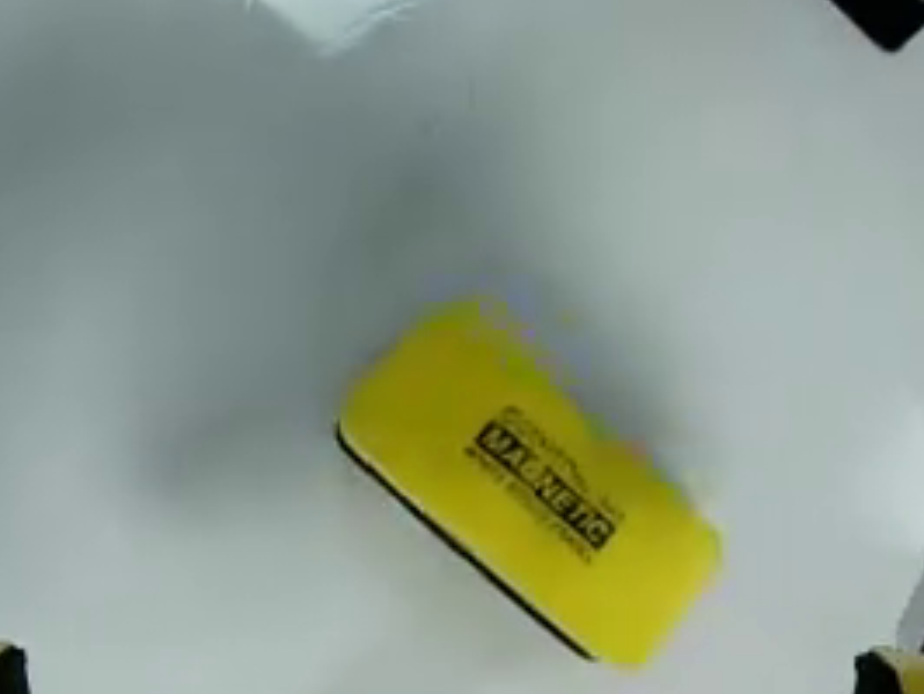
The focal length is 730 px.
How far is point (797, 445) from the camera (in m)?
0.235
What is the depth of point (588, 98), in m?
0.260
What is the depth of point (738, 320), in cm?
24.5
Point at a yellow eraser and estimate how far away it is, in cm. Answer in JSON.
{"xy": [460, 418], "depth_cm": 19.4}
